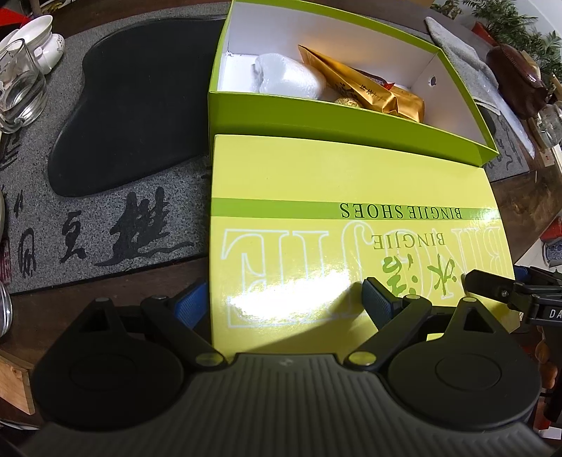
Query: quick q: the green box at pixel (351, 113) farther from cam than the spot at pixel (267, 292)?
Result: yep
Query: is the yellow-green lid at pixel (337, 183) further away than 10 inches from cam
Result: nope
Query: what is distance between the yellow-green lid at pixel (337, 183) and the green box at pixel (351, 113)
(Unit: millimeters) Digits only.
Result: 54
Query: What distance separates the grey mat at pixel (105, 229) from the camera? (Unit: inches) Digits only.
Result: 7.5
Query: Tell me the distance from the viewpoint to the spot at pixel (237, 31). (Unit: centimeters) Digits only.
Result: 24.9
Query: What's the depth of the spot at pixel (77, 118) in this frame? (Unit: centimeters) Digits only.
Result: 20.7
